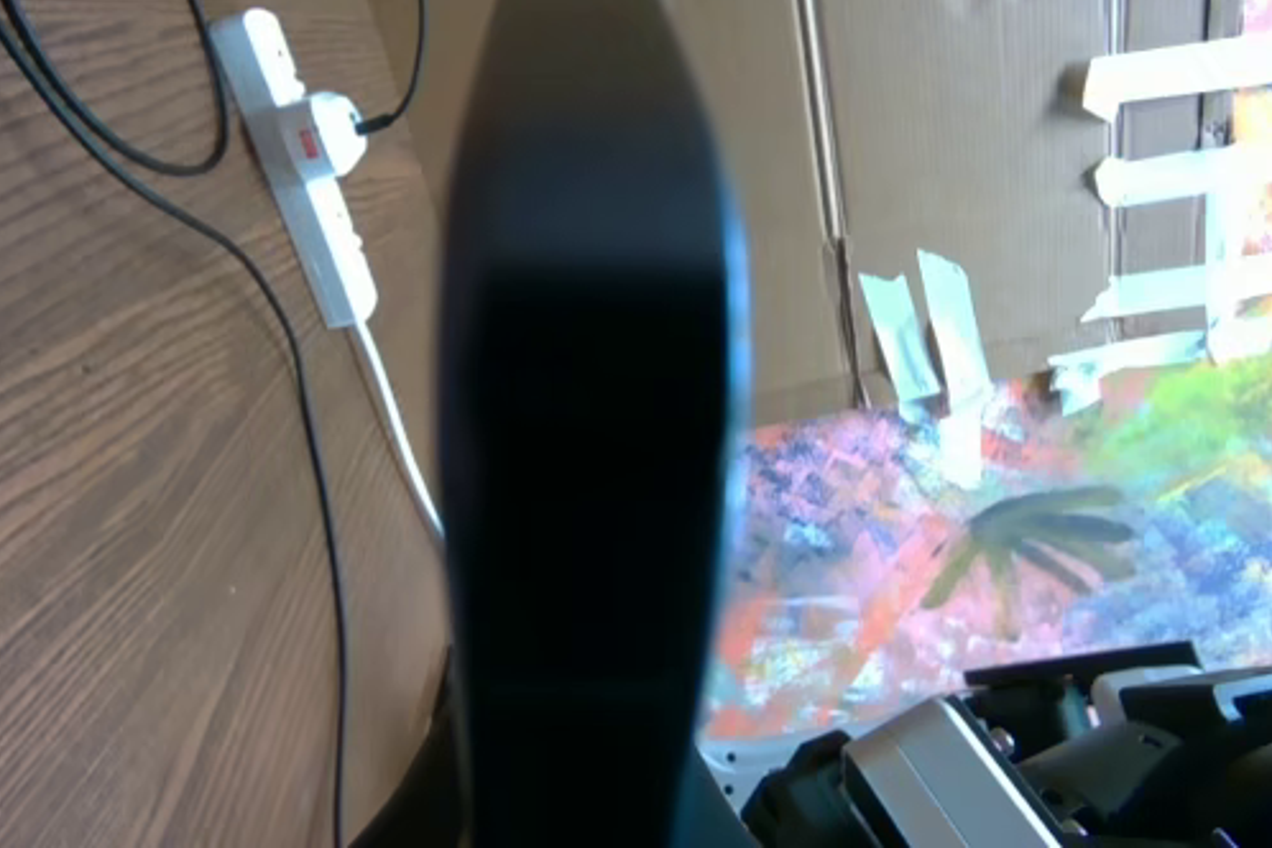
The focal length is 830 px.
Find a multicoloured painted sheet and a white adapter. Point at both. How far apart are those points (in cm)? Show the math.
Multicoloured painted sheet: at (1171, 517), depth ≈ 110.6 cm
White adapter: at (302, 123), depth ≈ 50.7 cm
Difference across the image ≈ 102.6 cm
Depth difference = 110.6 - 50.7 = 59.9 cm
Straight-line distance = √(difference across the image² + depth difference²) = √(102.6² + 59.9²) = 118.8 cm
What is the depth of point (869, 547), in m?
1.138
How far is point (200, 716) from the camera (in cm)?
35.7
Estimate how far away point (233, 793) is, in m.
0.370
